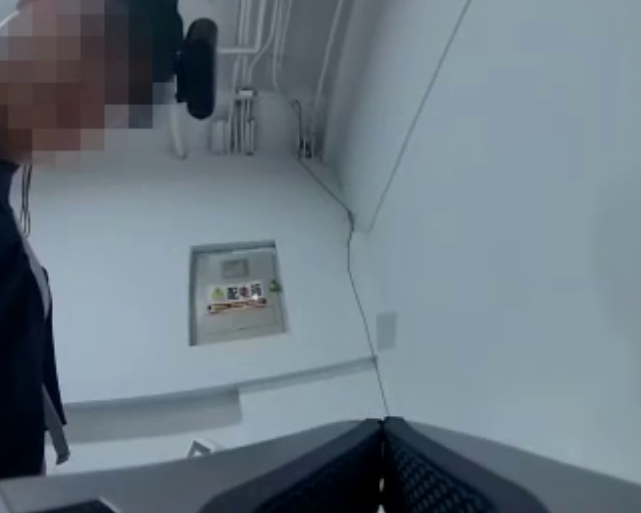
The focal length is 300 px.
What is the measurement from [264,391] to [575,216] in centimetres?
129.4

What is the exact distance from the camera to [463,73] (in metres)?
0.81

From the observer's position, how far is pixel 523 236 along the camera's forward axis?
2.127 feet

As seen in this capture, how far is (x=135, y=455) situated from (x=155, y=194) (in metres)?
1.40

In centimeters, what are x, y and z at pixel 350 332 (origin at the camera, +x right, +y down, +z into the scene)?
(13.8, 36.7, 143.0)

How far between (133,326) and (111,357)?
0.541 ft

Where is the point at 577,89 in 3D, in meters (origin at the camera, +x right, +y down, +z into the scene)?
(0.515, -0.367, 0.449)

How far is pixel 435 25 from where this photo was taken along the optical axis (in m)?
0.90

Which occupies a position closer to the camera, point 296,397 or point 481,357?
point 481,357

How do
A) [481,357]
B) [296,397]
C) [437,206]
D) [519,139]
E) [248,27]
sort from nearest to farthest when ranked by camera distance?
[519,139], [481,357], [437,206], [296,397], [248,27]

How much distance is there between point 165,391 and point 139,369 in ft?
0.51

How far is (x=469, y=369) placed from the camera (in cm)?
88.2

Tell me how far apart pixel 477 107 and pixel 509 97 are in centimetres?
12.7

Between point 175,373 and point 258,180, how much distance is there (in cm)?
124.5

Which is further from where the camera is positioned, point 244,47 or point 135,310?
point 244,47

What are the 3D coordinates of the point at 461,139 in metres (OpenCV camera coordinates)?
(0.427, -0.375, 0.853)

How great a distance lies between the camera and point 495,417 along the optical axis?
76.1cm

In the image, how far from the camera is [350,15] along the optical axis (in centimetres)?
144.0

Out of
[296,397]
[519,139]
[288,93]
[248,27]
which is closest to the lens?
[519,139]

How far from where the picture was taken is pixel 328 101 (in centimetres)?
187.8

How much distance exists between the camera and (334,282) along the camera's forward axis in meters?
1.59

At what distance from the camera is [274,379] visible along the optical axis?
128.7cm

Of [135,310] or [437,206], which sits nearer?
[437,206]
